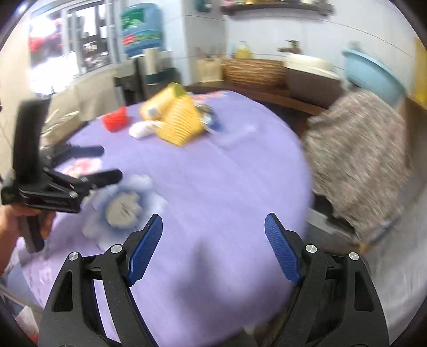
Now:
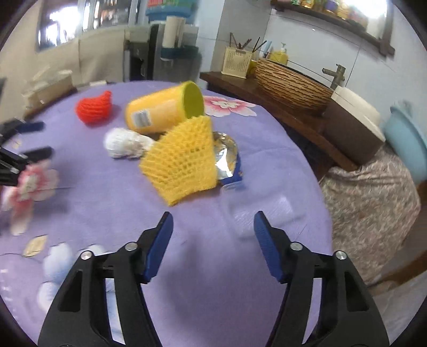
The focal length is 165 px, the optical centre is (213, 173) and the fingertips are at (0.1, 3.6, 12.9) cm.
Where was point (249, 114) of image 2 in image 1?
[221, 96]
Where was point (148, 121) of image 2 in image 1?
[157, 111]
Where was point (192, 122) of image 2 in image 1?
[183, 100]
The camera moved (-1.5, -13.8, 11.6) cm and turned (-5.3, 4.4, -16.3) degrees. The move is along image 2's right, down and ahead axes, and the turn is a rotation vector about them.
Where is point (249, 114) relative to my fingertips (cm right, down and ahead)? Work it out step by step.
Same point in image 1: (221, 96)
Lens distortion: too large to triangulate
Depth ≈ 32.4 cm
Right of the camera ≈ 7.7 cm
Down from the camera ≈ -12.2 cm
Offset = (right, down, depth) - fingertips = (7.7, -12.2, 32.4) - (0.1, 3.6, 12.9) = (7.6, -15.8, 19.5) cm
Would closing now pinch that exact spot? no
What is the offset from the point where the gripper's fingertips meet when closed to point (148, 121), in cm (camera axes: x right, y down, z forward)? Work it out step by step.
Same point in image 1: (157, 111)
Lens distortion: too large to triangulate
Depth ≈ 21.3 cm
Right of the camera ≈ -9.2 cm
Down from the camera ≈ -7.3 cm
Offset = (right, down, depth) - fingertips = (-9.2, -7.3, 21.3) - (0.1, 3.6, 12.9) = (-9.3, -10.9, 8.4) cm
Would closing now pinch that exact spot? no
